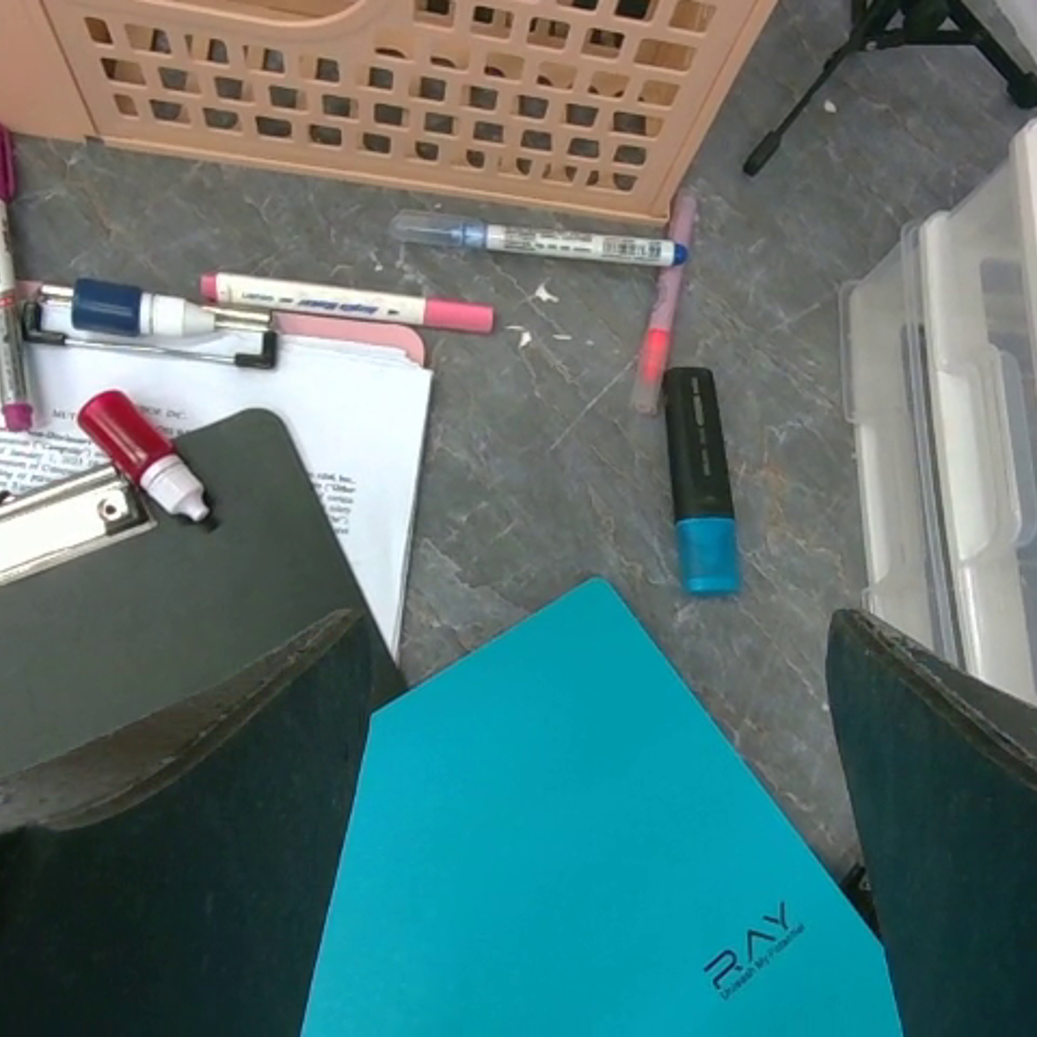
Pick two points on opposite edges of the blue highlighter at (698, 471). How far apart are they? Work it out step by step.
True size ≈ 10.5 cm
Opposite edges: (687, 368), (713, 594)
Apparent size = √((713 - 687)² + (594 - 368)²) = 227 px
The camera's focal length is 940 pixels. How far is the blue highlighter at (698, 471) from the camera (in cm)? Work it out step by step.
Depth = focal length · true size / apparent size = 940 · 10.5 / 227 = 43.5 cm
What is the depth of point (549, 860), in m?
0.34
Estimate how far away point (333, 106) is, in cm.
38.4
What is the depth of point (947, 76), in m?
0.53
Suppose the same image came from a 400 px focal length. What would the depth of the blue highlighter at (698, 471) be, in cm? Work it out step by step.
Depth = focal length · true size / apparent size = 400 · 10.5 / 227 = 18.5 cm
